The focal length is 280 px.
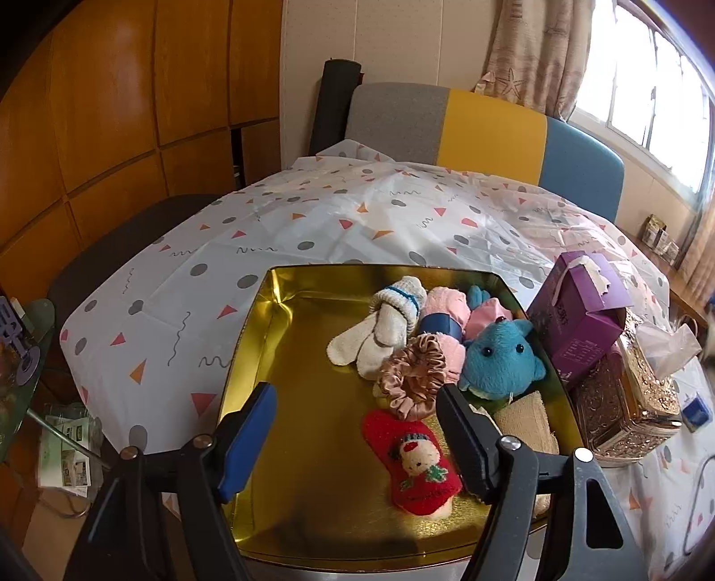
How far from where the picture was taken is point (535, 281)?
1.304ft

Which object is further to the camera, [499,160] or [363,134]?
[363,134]

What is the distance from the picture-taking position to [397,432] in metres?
0.195

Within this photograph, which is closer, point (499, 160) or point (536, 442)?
point (536, 442)

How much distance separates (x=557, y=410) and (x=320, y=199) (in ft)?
1.714

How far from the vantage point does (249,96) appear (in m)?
0.909

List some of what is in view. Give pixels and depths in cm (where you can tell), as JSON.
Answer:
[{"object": "ornate gold tissue box", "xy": [625, 402]}, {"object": "purple tissue box", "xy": [581, 313], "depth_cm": 17.6}, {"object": "blue plush", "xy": [496, 357], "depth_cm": 20.7}, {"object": "gold tray", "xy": [268, 313], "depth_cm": 29.2}, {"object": "satin scrunchie", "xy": [415, 375], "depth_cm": 21.7}]

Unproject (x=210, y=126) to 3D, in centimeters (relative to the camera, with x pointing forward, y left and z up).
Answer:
(81.1, 58.6, 75.7)

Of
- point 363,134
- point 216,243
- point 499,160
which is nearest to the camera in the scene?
point 216,243

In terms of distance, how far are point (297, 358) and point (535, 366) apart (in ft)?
0.762

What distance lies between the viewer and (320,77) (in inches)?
38.43

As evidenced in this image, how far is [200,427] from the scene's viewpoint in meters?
0.201

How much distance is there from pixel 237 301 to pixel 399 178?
1.508ft

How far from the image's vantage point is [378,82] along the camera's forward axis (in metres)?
0.899

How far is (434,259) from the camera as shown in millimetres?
403

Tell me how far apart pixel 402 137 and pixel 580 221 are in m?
0.668

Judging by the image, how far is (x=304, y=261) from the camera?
0.392 metres

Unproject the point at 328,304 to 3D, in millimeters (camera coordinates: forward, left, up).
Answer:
(326, 31, 10)
